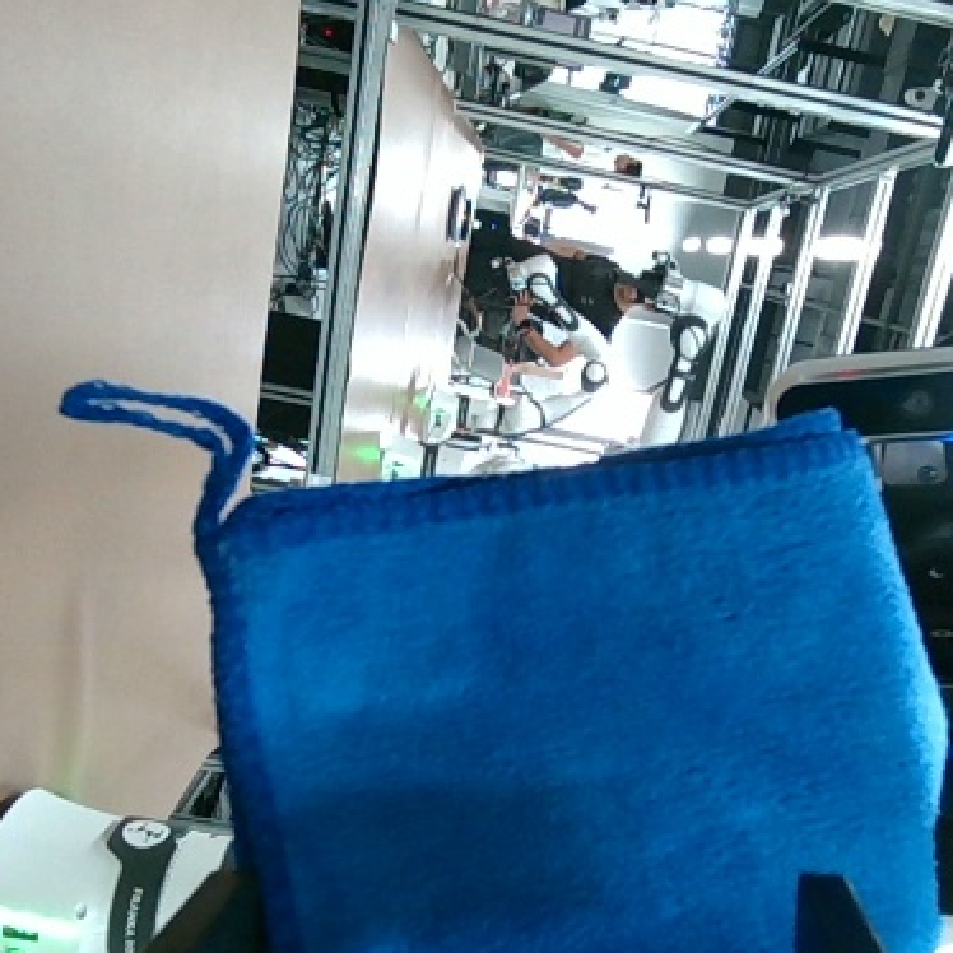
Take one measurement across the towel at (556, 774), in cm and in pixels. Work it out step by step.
True span ≈ 12.0 cm
Edges: (230, 774), (938, 774)
Span in the image = 938 − 230 = 708 px
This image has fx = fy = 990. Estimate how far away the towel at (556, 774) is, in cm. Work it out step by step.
Depth = focal length × true span / span in the image = 990 × 12.0 / 708 = 16.8 cm
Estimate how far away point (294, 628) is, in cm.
15.6
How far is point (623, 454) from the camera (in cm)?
17.7
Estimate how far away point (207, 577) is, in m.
0.155
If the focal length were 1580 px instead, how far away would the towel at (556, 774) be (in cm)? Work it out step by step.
Depth = focal length × true span / span in the image = 1580 × 12.0 / 708 = 26.8 cm
